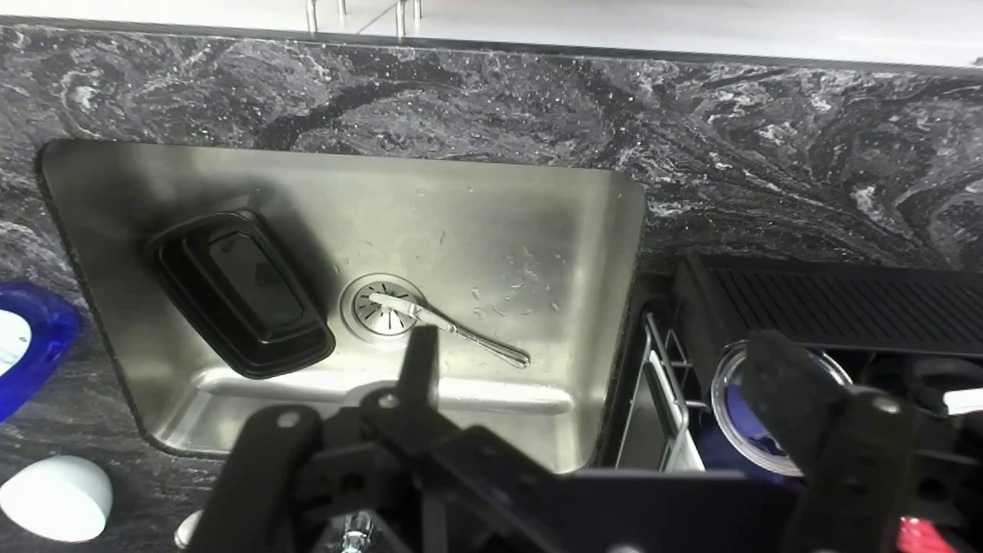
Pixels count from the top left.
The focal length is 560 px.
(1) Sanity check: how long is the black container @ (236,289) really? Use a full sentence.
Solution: Measured end to end, the black container @ (236,289) is approximately 0.216 metres.
